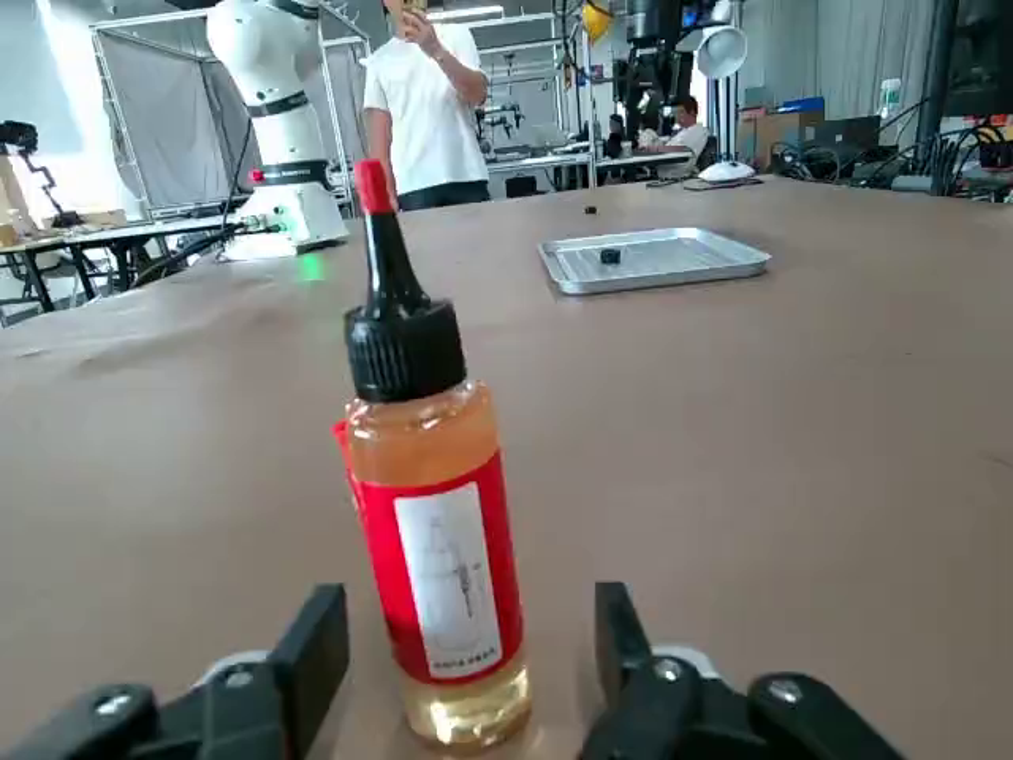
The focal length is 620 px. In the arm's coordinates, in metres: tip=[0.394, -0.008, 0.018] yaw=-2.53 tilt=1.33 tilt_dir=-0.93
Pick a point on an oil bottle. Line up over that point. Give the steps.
Oil bottle: pixel (429, 553)
Going straight down, the gripper lands at: (486, 668)
Offset right in the picture: about -0.003 m
Offset up in the picture: about -0.026 m (measured in the arm's xy plane; from this camera angle, the point appears above the landing spot)
Picture right, in the arm's axes = (cos(yaw), sin(yaw)) = (cos(-2.53), sin(-2.53)) = (-0.819, -0.574)
Picture up, in the arm's axes = (-sin(yaw), cos(yaw)) = (0.574, -0.819)
Move = offset right * picture right + offset up * picture up = -0.003 * (-0.819, -0.574) + (-0.026) * (0.574, -0.819) = (-0.012, 0.023) m
New position = tip + move = (0.394, -0.008) + (-0.012, 0.023) = (0.382, 0.015) m
Length of the move = sqrt((-0.012)^2 + 0.023^2) = 0.026 m
Lined up before moving (within 0.02 m)? 0.026 >= 0.02, so no
